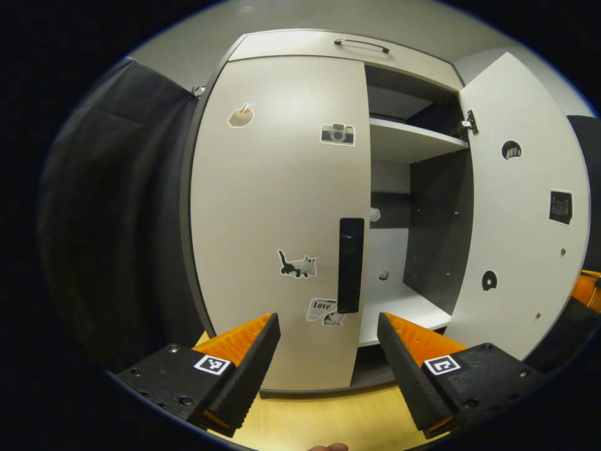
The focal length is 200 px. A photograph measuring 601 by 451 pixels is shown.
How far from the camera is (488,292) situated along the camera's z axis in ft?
0.76

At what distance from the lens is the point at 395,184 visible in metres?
0.55

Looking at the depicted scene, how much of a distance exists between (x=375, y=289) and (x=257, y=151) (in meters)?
0.54

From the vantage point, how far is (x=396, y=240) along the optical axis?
0.57 meters

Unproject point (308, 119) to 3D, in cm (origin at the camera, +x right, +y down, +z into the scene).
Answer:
(0.6, -16.7, 24.4)

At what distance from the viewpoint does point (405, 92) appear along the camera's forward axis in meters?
0.34

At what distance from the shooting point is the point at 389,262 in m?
0.58

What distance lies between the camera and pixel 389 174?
0.55 m

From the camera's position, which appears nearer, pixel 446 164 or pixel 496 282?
pixel 496 282

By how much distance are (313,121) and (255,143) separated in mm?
86

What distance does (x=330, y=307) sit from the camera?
0.890 ft

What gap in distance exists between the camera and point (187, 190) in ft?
0.79

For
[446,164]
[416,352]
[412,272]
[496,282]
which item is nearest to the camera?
[416,352]

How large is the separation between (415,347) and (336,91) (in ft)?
1.16

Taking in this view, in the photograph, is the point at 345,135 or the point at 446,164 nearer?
the point at 345,135

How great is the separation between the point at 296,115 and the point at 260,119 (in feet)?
0.17

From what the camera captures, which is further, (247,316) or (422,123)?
(422,123)

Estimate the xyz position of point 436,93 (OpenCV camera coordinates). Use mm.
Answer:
(307, -369, 294)

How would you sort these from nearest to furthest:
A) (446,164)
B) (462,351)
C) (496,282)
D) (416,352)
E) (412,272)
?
(462,351) < (416,352) < (496,282) < (446,164) < (412,272)

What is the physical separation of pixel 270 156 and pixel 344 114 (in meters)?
0.13

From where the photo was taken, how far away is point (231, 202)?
0.25 m

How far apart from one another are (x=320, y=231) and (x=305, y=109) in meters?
0.20

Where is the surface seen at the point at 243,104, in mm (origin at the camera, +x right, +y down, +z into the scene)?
(-92, -202, 239)
